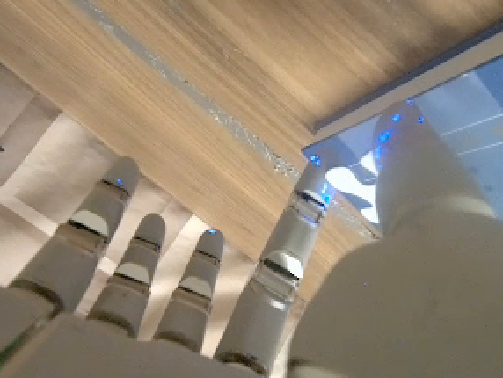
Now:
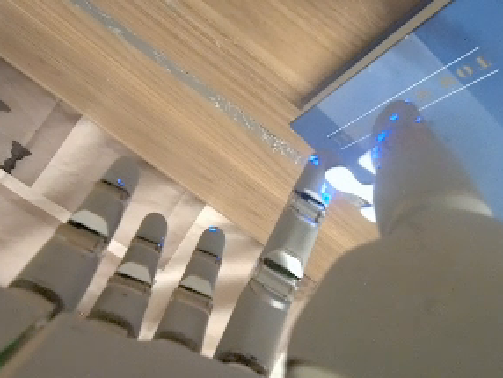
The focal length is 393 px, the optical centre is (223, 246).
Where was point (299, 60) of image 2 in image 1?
[319, 82]
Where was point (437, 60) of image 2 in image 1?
[496, 104]
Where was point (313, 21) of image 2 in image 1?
[343, 42]
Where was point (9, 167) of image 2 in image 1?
out of view
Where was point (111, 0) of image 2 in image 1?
out of view
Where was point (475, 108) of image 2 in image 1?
out of view
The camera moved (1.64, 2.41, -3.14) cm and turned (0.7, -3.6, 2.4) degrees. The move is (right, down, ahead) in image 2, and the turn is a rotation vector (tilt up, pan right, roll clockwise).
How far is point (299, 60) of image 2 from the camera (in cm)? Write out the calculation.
Match in image 1: (319, 82)
Lens distortion: small, but non-square pixels can throw off triangulation
Estimated depth ≈ 25.5 cm
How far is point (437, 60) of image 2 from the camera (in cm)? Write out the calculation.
Match in image 1: (496, 104)
Lens distortion: small, but non-square pixels can throw off triangulation
Estimated depth ≈ 17.7 cm
